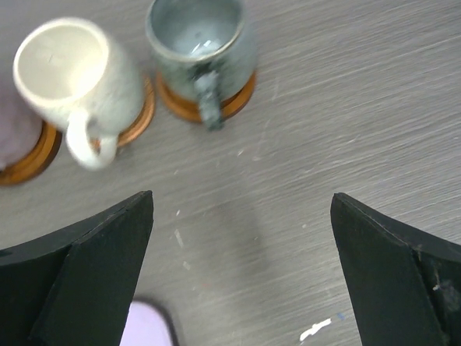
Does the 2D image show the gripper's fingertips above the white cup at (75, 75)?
nope
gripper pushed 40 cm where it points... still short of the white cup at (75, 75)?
nope
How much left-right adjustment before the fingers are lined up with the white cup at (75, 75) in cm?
15.1 cm to the left
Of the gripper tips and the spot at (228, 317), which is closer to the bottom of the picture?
the spot at (228, 317)
